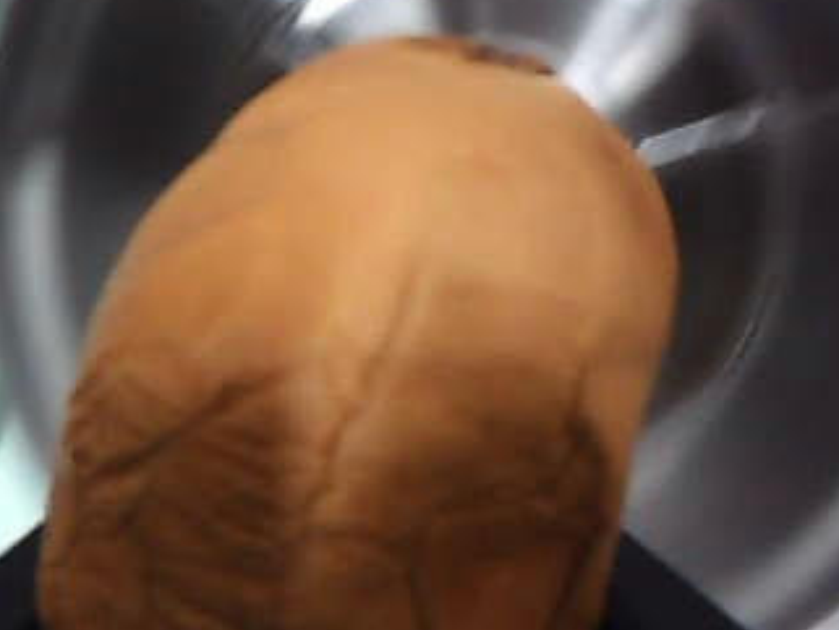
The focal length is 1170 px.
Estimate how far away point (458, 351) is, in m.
0.084
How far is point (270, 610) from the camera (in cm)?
8.3
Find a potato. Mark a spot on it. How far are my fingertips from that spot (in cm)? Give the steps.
Where the fingertips would meet: pixel (315, 532), depth ≈ 12.3 cm
Potato: pixel (351, 479), depth ≈ 8.3 cm
Ahead = object depth - fingertip depth = 8.3 - 12.3 = -4.0 cm
Right of the fingertips ≈ 0.2 cm
Down from the fingertips ≈ -1.3 cm
Distance = √(ahead² + right² + down²) = √((-4.0)² + 0.2² + (-1.3)²) = 4.2 cm
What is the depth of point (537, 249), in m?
0.087
